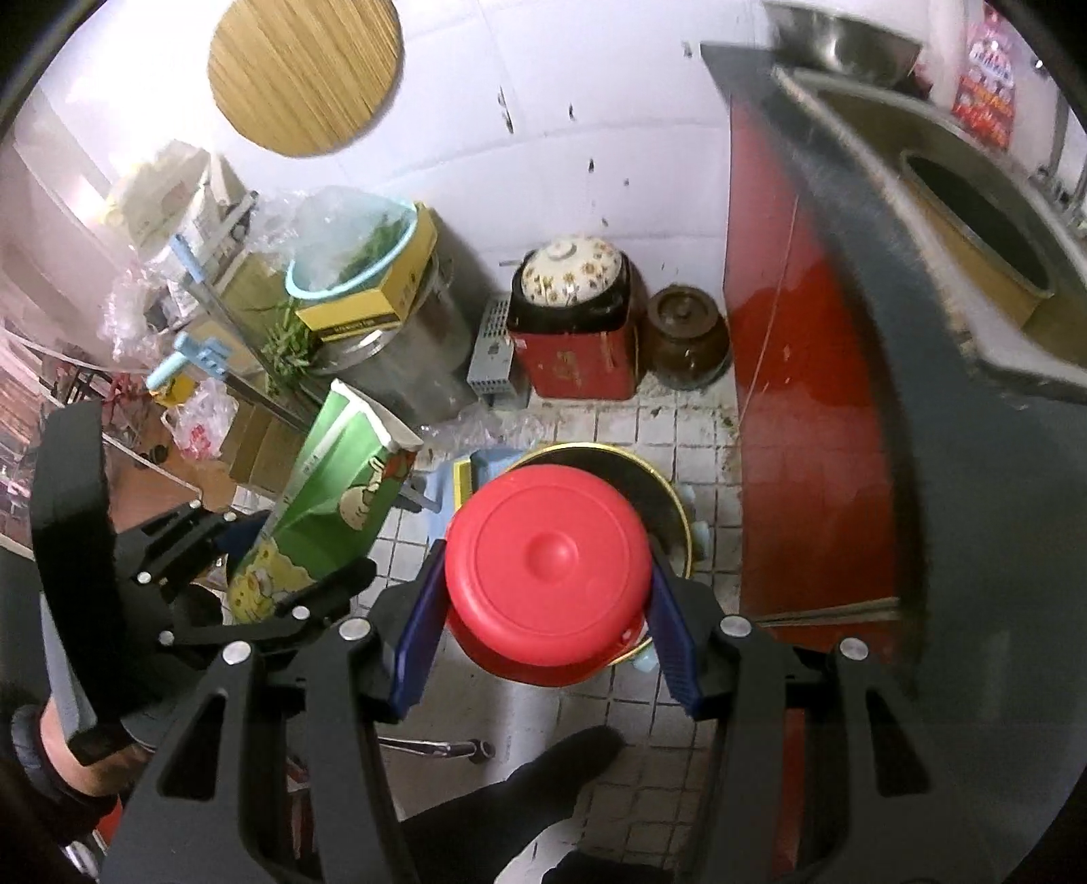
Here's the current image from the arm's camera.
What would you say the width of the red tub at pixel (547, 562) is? 0.050 m
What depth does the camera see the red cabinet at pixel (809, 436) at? 0.373 m
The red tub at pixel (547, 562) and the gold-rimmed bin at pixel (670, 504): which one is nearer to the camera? The red tub
